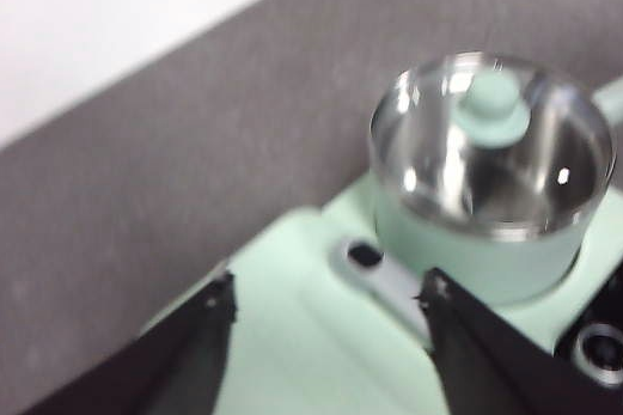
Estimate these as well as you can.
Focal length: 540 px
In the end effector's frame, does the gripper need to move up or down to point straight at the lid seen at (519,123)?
Go down.
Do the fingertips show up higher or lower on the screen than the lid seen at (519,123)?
The fingertips are lower in the picture.
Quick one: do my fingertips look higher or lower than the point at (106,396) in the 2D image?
In the 2D image, the fingertips appear higher than the point at (106,396).
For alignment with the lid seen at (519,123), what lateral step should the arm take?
Maybe 4.7 inches right.
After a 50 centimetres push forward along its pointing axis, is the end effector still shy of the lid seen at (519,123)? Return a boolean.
False
